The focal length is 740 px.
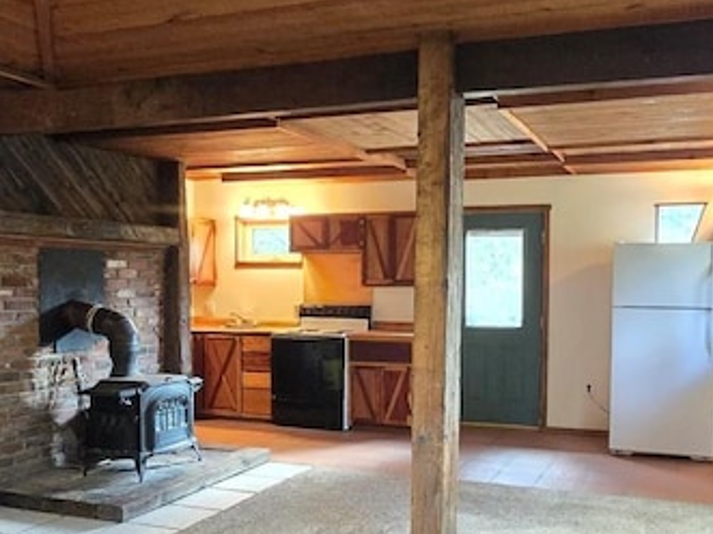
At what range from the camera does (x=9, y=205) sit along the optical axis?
480cm

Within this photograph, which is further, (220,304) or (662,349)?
(220,304)

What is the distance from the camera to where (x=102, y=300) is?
17.9 feet

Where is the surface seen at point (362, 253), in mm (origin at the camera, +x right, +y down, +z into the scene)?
(74, -129, 7250)

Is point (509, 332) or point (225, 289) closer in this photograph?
point (509, 332)

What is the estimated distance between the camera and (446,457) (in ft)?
10.2

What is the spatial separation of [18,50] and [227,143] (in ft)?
6.32

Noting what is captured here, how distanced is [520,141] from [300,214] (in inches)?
117

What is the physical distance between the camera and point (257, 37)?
10.8 feet

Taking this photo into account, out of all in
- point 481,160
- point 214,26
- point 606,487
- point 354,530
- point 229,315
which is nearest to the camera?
point 214,26

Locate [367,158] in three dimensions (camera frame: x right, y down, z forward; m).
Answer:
(0.09, -0.81, 5.68)

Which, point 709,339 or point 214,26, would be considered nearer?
point 214,26

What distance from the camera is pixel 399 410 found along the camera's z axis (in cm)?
672

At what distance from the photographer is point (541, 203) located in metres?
6.57

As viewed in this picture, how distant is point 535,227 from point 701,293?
5.41 ft

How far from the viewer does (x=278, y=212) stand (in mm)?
7604

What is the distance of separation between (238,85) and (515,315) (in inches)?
153

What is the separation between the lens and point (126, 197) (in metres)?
5.75

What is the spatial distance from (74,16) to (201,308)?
5072 mm

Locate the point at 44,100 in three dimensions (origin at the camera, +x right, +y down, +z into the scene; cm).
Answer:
(-162, -86, 409)

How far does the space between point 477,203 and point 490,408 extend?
1.89 m

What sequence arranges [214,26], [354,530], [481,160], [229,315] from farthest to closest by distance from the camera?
[229,315] → [481,160] → [354,530] → [214,26]

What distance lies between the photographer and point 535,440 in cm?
618
